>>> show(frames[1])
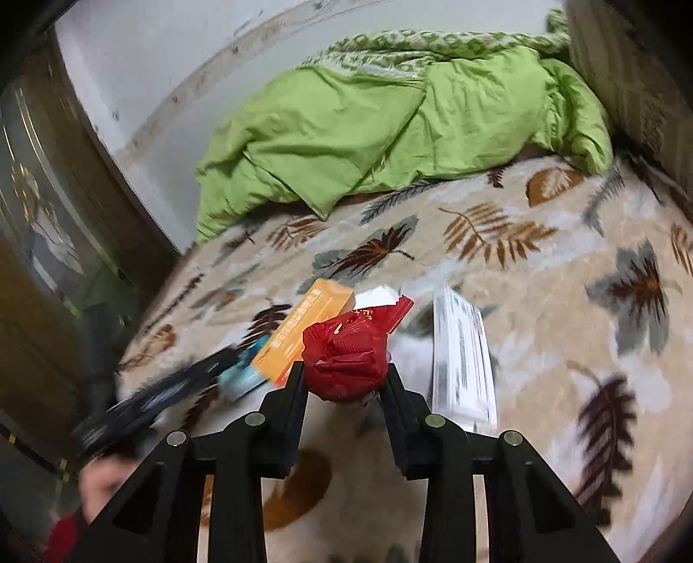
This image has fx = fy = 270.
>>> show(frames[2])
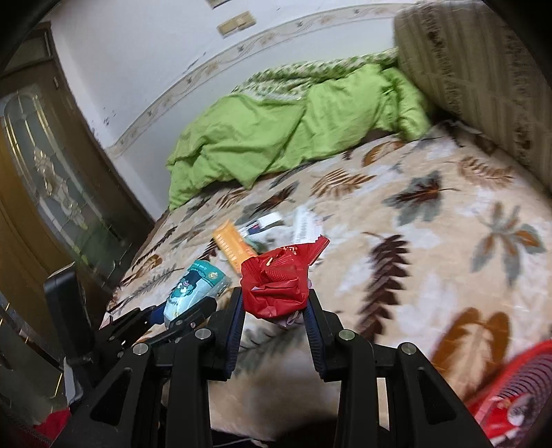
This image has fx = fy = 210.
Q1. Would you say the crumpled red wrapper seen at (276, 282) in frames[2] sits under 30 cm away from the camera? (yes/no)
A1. Yes

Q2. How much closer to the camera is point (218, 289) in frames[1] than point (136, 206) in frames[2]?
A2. 65.9 cm

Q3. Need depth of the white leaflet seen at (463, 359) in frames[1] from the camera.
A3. ~16.7 cm

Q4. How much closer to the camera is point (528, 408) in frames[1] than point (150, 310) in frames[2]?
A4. 4.1 cm

